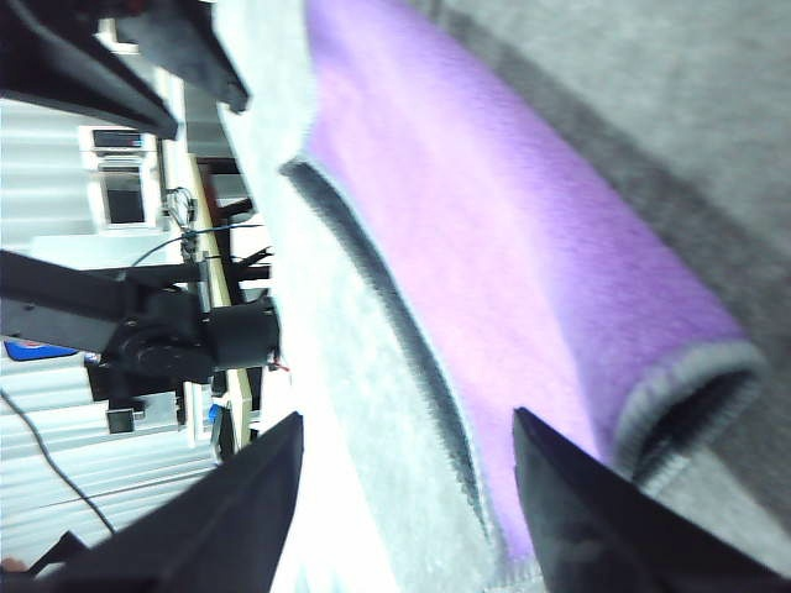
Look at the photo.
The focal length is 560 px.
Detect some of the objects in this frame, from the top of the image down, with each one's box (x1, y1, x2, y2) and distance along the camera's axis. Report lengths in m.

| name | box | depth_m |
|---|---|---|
| purple cloth | [308, 0, 742, 558] | 0.153 |
| gray cloth | [412, 0, 791, 573] | 0.114 |

